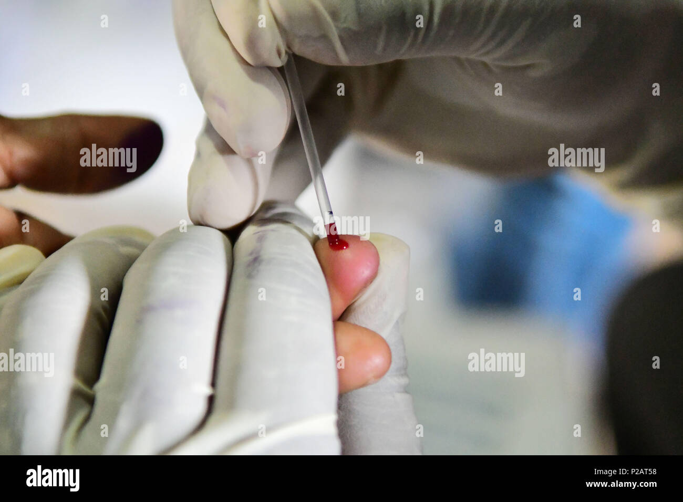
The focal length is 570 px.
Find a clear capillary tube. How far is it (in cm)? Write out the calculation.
Position in the image: (310, 147)
Opposite edges: (288, 54), (334, 240)
Apparent span = √((334 − 288)² + (240 − 54)²) = 192 px
Actual span ≈ 4.0 cm
Depth = focal length × actual span / apparent span = 570 × 4.0 / 192 = 11.9 cm
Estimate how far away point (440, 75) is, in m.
0.14
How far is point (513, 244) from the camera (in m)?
0.14
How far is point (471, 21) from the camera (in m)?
0.11
